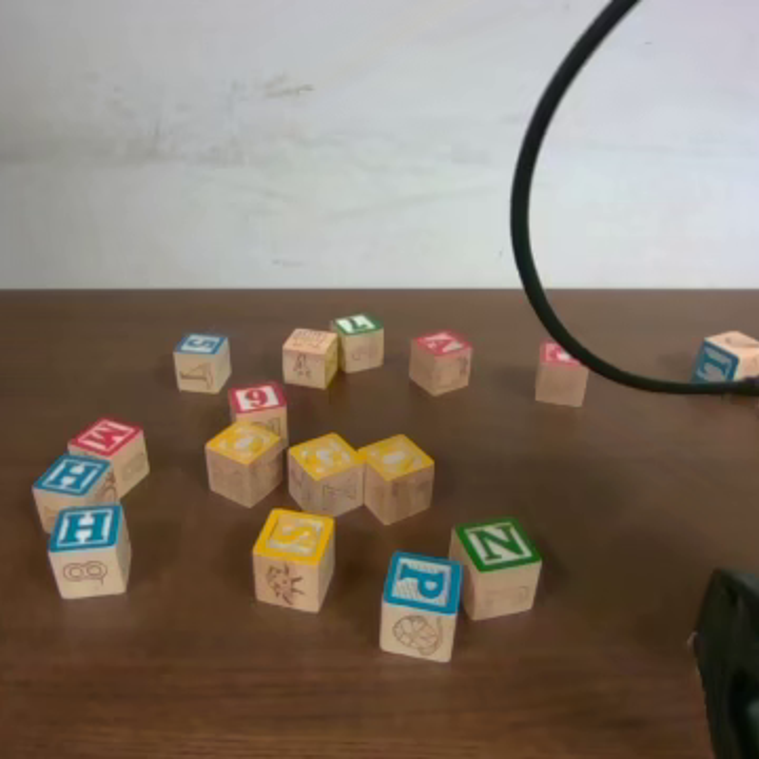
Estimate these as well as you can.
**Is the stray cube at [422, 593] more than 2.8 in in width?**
Nope

